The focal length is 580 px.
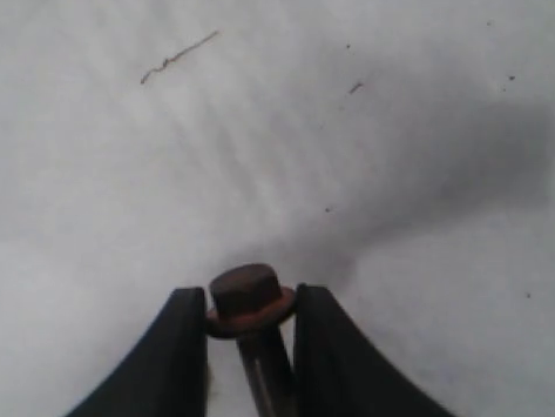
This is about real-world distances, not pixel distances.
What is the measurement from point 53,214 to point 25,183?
0.010 meters

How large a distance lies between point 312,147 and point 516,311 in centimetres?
6.9

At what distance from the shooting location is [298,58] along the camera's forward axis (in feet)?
0.460

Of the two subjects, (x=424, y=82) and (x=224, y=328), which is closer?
(x=224, y=328)

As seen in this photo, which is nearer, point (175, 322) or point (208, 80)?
point (175, 322)

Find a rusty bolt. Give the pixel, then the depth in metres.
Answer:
(250,294), 0.115 metres

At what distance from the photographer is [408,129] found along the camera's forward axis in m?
0.146

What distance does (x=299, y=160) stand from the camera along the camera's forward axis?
146 mm

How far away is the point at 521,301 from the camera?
0.158m

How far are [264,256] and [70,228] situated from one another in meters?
0.049

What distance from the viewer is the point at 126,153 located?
0.464ft

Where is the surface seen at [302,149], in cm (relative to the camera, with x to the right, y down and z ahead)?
(0.6, -1.5, 14.5)

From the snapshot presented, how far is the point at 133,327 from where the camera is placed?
15.1 centimetres

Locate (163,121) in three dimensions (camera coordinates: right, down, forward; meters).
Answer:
(-0.028, -0.021, 0.141)

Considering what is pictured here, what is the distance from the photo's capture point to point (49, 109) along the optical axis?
138 mm

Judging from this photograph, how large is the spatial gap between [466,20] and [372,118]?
32 millimetres

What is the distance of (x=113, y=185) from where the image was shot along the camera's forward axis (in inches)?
5.62

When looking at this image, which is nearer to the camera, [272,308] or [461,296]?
[272,308]
